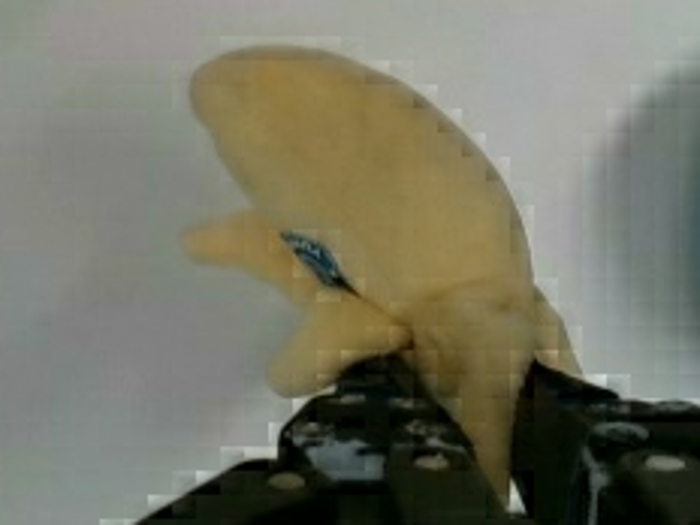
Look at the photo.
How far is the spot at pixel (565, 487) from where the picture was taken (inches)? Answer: 5.5 inches.
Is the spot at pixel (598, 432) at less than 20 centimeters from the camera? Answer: Yes.
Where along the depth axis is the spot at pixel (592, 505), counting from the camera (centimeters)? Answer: 13.1 centimeters.
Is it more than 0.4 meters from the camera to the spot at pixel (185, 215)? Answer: No.
